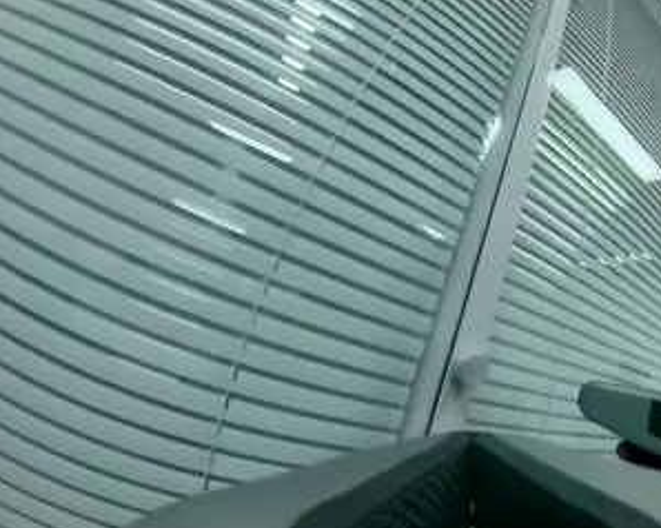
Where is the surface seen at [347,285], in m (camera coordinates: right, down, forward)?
(0.013, 0.017, 0.283)

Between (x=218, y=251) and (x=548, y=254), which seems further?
(x=548, y=254)

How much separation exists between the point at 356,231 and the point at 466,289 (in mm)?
109

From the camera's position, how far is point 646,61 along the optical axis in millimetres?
446

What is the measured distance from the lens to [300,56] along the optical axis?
292 mm

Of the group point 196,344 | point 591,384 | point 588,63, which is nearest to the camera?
point 591,384

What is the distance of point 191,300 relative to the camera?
25.9 centimetres

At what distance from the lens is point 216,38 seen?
0.278 meters

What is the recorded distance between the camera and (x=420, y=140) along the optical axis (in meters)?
0.309

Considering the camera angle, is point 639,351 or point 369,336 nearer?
point 369,336

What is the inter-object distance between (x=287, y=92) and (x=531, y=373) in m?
0.372

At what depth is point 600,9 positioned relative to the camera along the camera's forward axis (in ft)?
1.390

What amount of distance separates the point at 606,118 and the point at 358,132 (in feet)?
1.392

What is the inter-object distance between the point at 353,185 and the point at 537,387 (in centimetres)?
29.3

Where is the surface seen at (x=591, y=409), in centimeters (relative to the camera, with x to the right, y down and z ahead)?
(14.0, 8.7, 14.0)

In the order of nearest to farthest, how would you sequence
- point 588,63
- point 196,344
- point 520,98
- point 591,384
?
1. point 591,384
2. point 196,344
3. point 520,98
4. point 588,63

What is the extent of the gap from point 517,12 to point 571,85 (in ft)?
0.445

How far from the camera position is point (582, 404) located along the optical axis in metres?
0.146

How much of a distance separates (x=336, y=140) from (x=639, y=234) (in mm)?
484

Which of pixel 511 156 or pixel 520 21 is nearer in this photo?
pixel 511 156

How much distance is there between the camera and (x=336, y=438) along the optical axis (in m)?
0.265

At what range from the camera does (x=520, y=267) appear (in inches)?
12.59

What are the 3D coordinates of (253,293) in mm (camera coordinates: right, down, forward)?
(-58, 22, 268)
